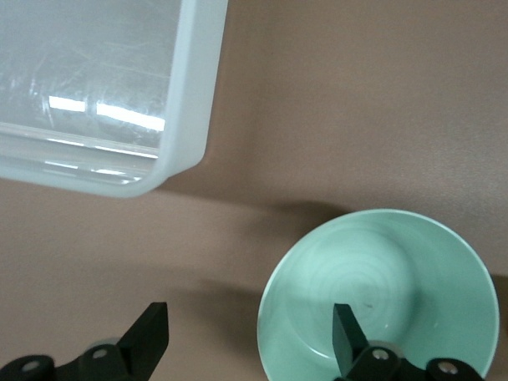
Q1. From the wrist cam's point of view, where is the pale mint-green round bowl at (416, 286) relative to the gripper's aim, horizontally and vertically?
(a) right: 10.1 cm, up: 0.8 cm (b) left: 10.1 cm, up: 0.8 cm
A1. a

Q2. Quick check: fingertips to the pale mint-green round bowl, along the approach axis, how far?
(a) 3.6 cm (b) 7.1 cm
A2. a

